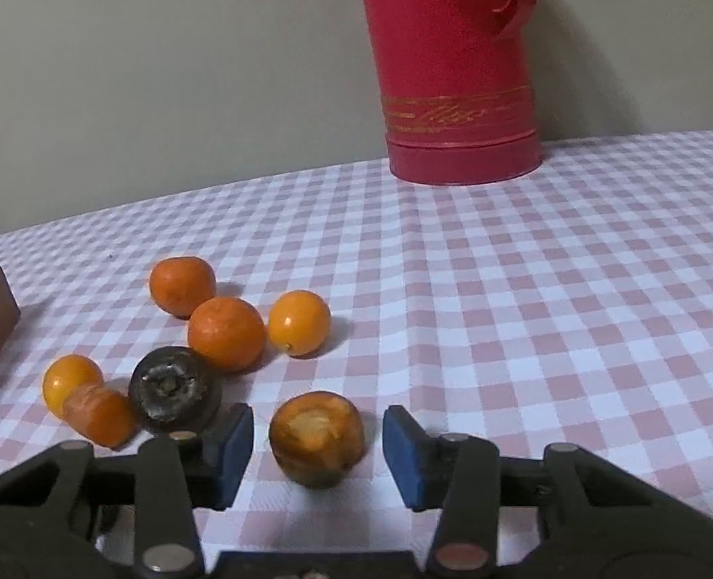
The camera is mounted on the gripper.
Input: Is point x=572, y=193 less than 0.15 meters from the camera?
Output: No
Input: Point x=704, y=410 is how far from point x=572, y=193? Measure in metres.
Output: ~0.244 meters
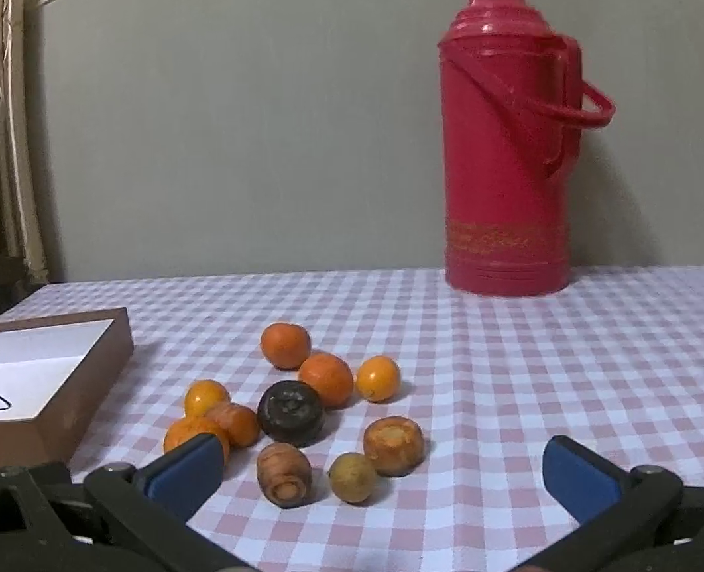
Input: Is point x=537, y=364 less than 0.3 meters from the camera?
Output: No
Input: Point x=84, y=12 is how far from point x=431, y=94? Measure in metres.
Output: ~0.612 meters
